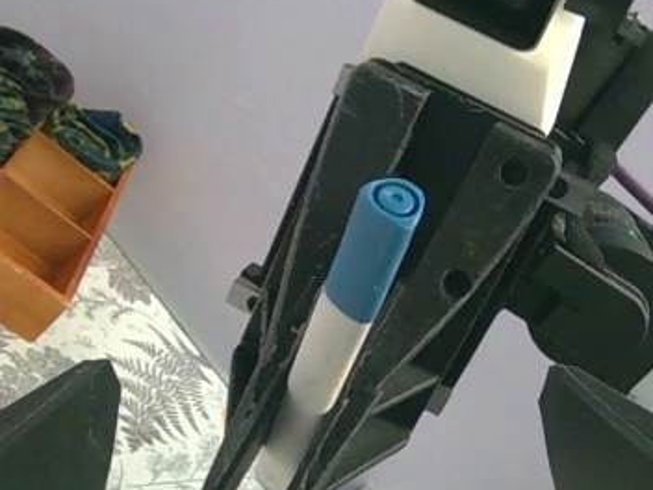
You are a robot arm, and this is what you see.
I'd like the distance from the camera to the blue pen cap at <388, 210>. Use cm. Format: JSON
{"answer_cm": 14.6}

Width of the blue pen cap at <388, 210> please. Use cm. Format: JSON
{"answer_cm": 1.2}

